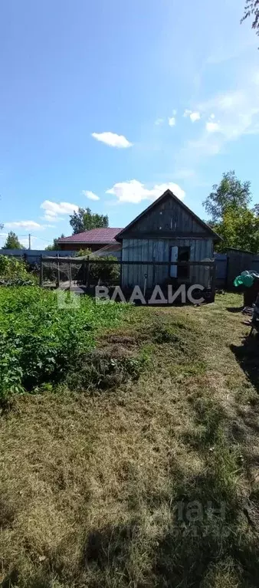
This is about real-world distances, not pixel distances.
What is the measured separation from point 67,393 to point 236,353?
10.1 feet

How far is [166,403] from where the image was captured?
362cm

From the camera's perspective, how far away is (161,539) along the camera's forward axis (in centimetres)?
193

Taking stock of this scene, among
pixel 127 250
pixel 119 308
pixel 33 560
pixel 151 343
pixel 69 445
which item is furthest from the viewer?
pixel 127 250

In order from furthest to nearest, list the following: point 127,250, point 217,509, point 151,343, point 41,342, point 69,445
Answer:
point 127,250, point 151,343, point 41,342, point 69,445, point 217,509

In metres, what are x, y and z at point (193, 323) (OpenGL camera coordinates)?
(1.43, -0.67, -7.00)

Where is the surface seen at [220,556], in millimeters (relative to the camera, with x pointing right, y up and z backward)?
(531, -1532, -1824)

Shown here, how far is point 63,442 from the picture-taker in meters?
2.84

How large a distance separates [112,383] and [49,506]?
73.9 inches

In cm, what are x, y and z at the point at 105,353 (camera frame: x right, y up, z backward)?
(-34, -83, -441)

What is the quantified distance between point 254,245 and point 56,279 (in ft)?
51.8

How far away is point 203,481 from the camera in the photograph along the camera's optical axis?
2393mm

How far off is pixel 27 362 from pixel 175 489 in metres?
2.24

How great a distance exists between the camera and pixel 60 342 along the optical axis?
419cm

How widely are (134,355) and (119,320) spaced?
2326 millimetres

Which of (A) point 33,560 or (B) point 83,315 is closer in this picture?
(A) point 33,560

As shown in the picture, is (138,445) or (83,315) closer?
(138,445)

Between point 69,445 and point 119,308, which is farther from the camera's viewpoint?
point 119,308

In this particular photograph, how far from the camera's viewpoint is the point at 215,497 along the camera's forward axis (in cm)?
224

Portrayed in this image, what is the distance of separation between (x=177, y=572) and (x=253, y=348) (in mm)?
4402

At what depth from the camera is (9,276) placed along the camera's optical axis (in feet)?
41.0

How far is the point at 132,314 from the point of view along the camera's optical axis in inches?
302

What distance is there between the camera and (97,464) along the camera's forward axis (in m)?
2.57
